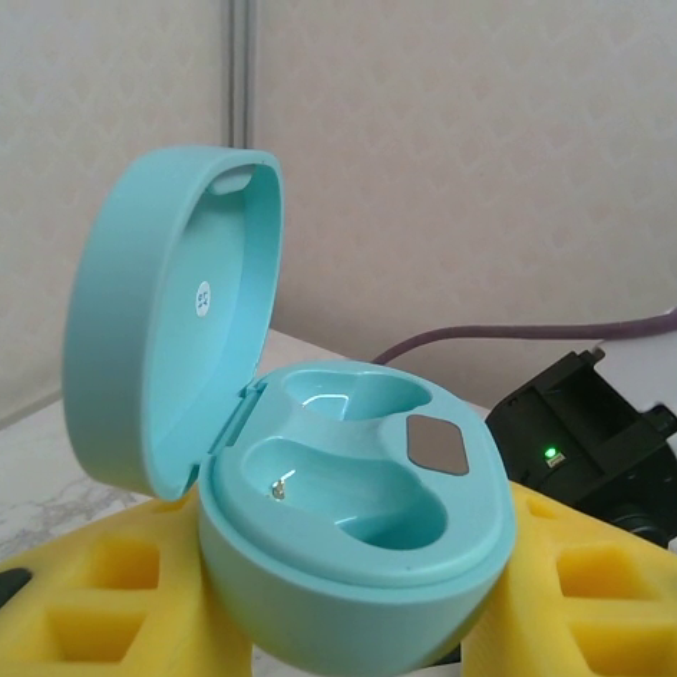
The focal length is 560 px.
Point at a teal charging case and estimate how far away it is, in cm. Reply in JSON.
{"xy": [336, 474], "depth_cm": 7.3}
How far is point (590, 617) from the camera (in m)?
0.055
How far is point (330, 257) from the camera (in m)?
0.851
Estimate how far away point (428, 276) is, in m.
0.786
